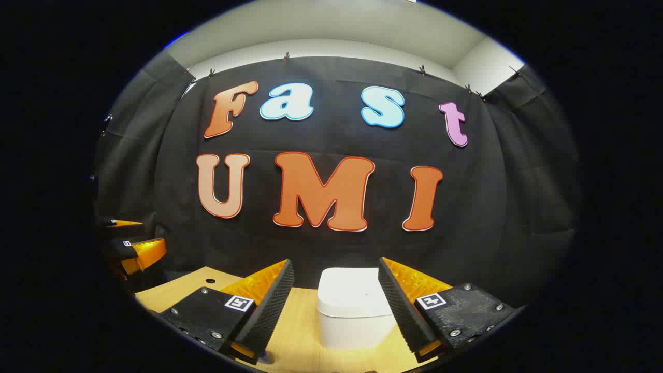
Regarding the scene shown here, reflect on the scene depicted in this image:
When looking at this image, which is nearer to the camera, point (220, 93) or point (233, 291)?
point (233, 291)

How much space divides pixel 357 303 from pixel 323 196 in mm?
392

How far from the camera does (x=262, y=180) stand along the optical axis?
54.2 cm

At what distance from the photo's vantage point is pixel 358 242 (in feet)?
1.921

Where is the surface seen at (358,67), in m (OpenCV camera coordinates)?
(0.111, -0.624, 0.526)

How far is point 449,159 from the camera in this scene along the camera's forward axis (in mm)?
566

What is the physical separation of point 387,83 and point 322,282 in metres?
0.822

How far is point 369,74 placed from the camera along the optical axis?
53.2 centimetres

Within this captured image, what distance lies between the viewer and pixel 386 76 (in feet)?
1.756

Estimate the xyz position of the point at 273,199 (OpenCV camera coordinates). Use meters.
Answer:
(-0.209, 0.029, 0.551)

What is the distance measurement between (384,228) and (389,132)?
1.308 feet

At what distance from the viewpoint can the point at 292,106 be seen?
53.3cm

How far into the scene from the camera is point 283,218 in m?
0.558

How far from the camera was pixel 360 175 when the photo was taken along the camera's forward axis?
55.2 cm

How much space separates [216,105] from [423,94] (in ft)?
3.083

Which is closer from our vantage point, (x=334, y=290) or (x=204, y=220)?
(x=334, y=290)

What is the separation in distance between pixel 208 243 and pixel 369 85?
3.496ft

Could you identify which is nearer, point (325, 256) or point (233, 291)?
point (233, 291)

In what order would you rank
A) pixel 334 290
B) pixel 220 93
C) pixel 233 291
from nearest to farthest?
pixel 233 291 → pixel 334 290 → pixel 220 93

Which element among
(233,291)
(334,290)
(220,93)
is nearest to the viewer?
(233,291)

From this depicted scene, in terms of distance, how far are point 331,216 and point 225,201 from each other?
42.0 cm

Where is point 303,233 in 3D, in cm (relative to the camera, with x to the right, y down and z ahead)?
(-10.8, 16.8, 57.2)

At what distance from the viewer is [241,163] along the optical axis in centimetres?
53.2
